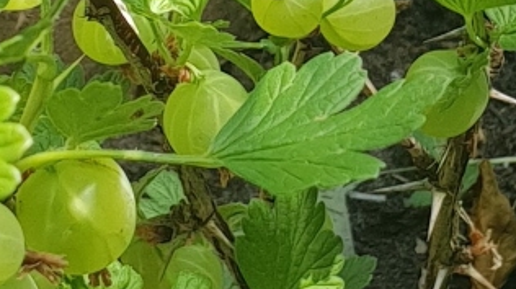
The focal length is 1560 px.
- deeper of the dry brown leaf near (493, 239) and the green leaf near (317, 126): The dry brown leaf.
- farther one between the surface at (164, 268) and the surface at (209, 113): The surface at (164, 268).
- measured depth of the surface at (62, 195): 25.6 centimetres.
- estimated 3D distance, the green leaf near (317, 126) to the surface at (164, 268): 8.9 centimetres.
- spatial distance the dry brown leaf near (493, 239) to the surface at (209, 113): 17.3 centimetres.
